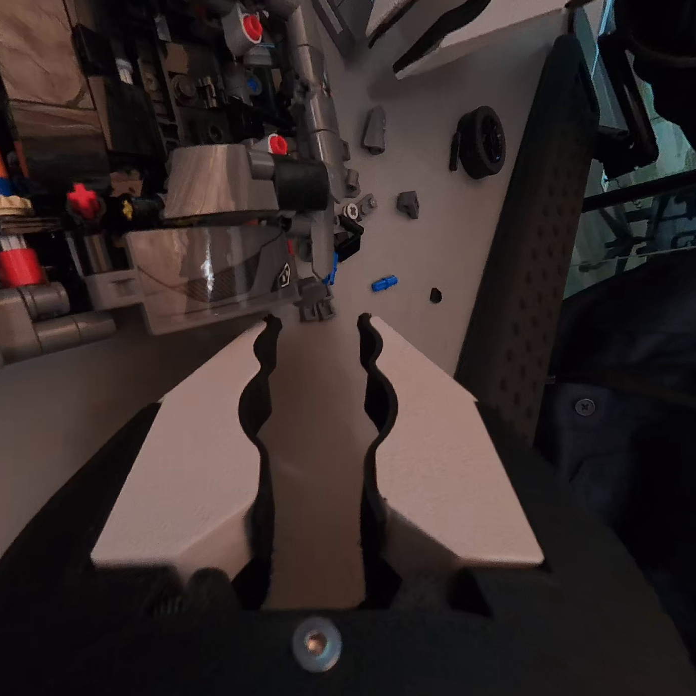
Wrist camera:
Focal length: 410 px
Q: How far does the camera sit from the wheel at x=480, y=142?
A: 271 millimetres
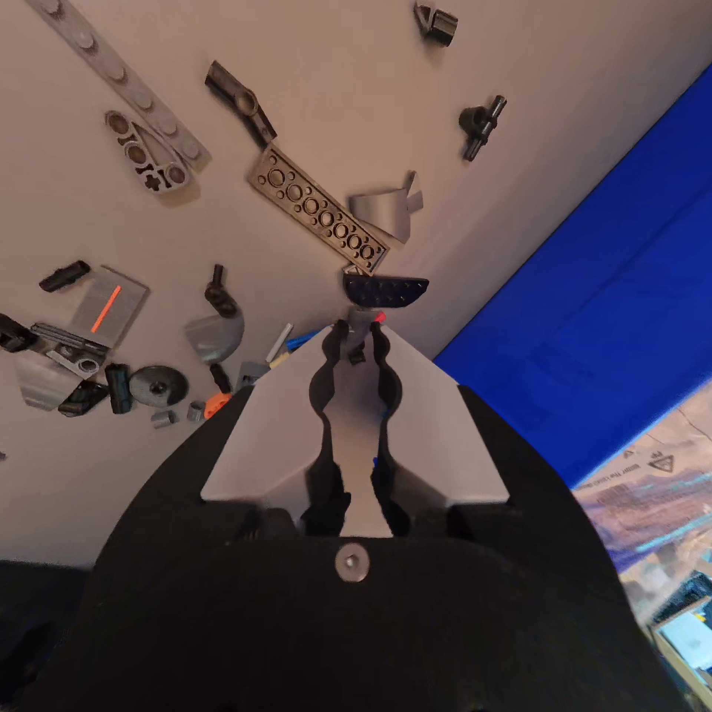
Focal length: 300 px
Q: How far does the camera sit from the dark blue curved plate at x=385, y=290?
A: 153 millimetres
